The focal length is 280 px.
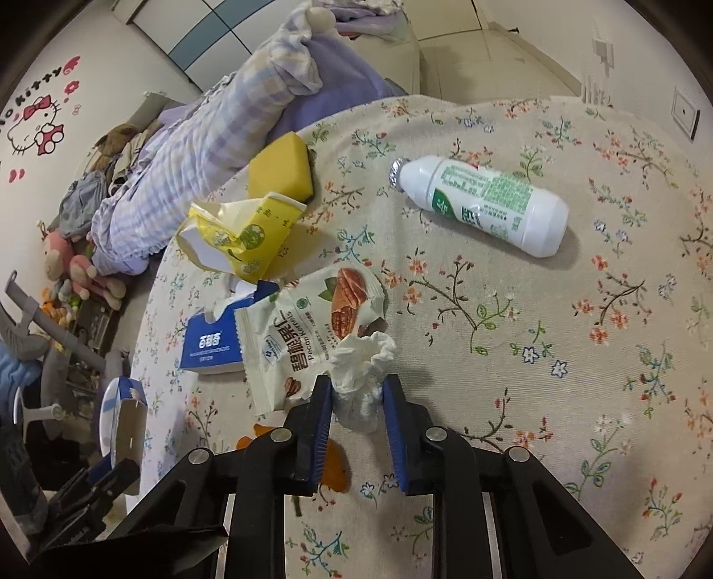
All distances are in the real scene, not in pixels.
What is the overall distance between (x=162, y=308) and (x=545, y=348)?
0.405m

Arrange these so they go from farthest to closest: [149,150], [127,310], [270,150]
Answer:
[127,310] > [149,150] > [270,150]

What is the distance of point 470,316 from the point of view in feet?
0.460

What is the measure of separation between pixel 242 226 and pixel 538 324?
182mm

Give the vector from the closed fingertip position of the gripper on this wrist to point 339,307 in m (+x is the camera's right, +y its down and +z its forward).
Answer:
(-0.012, -0.040, 0.031)

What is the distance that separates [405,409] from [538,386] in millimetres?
74

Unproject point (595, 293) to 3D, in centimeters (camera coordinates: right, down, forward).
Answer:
(13.2, -1.1, 11.1)

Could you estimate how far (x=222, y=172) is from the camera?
346 mm

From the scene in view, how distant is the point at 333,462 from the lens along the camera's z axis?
13.5 cm

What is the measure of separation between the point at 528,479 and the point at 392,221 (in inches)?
6.74

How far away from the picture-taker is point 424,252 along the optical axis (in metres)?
0.166

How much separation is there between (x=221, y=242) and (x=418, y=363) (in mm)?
142

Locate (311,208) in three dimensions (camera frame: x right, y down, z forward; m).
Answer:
(-0.041, -0.092, 0.225)

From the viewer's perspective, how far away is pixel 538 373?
114 millimetres

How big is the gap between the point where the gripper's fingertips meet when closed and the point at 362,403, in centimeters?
1.8

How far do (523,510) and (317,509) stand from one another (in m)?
0.123

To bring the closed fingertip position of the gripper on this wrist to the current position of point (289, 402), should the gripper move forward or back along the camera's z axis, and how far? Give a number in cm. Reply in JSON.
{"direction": "forward", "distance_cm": 2.2}

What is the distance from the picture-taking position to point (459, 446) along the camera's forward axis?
0.071m

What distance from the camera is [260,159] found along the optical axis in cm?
23.7

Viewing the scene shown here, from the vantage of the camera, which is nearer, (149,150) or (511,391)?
(511,391)

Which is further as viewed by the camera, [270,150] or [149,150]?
[149,150]

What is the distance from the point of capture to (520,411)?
11.1 centimetres

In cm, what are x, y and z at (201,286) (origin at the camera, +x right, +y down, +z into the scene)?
(-17.2, -3.0, 26.5)

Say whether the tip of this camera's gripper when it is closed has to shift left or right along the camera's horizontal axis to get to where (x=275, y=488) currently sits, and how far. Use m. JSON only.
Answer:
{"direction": "left", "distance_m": 0.023}

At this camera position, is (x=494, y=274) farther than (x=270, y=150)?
No

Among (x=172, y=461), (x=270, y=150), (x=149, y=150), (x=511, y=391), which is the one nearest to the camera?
(x=511, y=391)

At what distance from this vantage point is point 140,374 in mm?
279
